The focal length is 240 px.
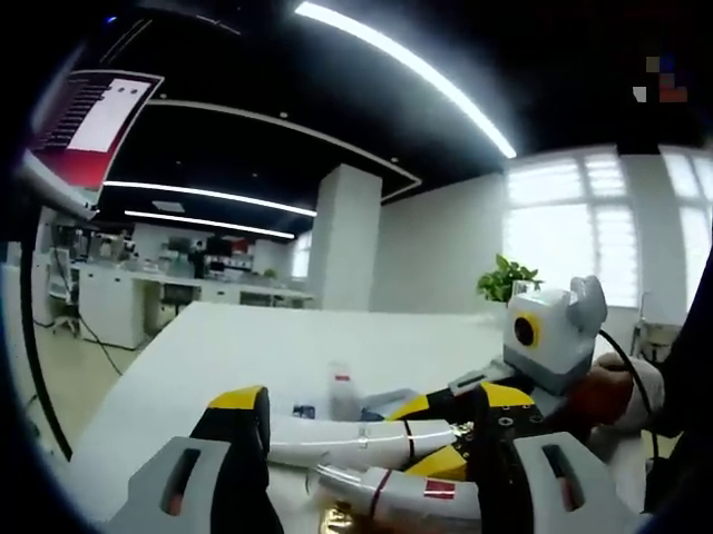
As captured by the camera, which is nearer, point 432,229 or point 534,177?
point 534,177

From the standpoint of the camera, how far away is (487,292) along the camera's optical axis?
47.25 inches

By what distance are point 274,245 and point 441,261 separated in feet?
12.30

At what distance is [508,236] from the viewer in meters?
2.50

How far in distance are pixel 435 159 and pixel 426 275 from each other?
176.6cm

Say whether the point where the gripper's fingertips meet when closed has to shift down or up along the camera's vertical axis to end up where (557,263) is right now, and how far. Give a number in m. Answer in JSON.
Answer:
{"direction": "up", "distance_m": 0.249}

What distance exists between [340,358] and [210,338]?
26.3 centimetres

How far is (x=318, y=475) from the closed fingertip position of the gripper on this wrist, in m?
0.07

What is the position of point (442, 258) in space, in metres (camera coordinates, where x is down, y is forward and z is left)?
(-0.329, 3.325, -1.104)

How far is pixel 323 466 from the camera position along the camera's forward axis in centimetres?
10.3

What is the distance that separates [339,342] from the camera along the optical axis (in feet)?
1.75

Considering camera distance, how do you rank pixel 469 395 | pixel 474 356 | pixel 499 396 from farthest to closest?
pixel 474 356, pixel 469 395, pixel 499 396

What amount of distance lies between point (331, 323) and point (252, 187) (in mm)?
4416

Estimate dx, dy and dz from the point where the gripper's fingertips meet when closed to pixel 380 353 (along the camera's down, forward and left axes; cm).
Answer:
(9.8, 34.8, -3.0)

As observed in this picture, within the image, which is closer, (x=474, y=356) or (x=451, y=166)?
(x=474, y=356)

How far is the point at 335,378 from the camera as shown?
0.800 ft

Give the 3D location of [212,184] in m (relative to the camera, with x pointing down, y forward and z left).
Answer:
(-1.975, 3.746, 3.149)

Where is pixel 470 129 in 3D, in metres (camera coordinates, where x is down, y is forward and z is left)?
(-1.836, 2.225, -1.251)

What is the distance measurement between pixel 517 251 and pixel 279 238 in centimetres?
477.8

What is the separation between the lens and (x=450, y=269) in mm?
3194

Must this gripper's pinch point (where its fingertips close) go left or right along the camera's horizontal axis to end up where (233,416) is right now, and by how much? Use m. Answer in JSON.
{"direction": "left", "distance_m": 0.048}

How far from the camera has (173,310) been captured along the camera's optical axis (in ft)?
7.80

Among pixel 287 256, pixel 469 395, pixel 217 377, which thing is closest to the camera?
pixel 469 395

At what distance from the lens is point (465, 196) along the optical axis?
3.09 m

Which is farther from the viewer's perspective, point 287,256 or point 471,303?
point 287,256

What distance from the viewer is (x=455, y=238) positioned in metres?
3.18

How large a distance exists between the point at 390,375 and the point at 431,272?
328.4cm
